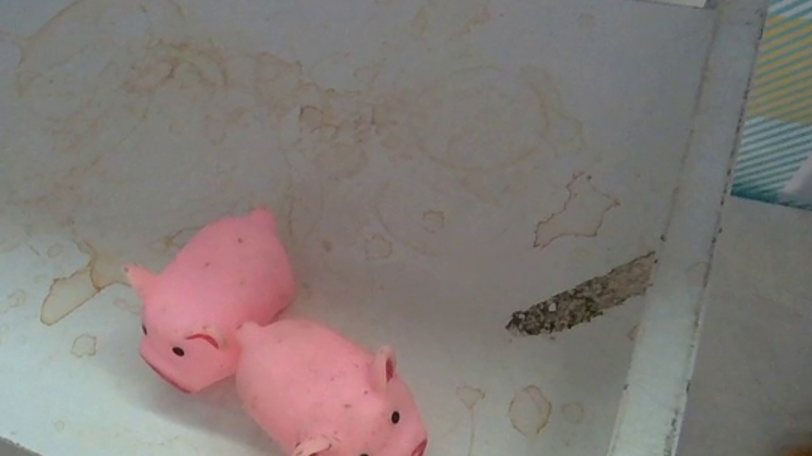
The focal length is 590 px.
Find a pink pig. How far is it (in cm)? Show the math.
Location: (332, 399)
Edge pixels: (237, 374), (426, 438)
Apparent size = sqrt((426 - 237)^2 + (438 - 374)^2) = 200 px
True size: about 4.6 cm
Depth = focal length * true size / apparent size = 590 * 4.6 / 200 = 13.6 cm
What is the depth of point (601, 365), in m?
0.144
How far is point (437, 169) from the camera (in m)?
0.175
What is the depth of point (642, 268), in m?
0.152
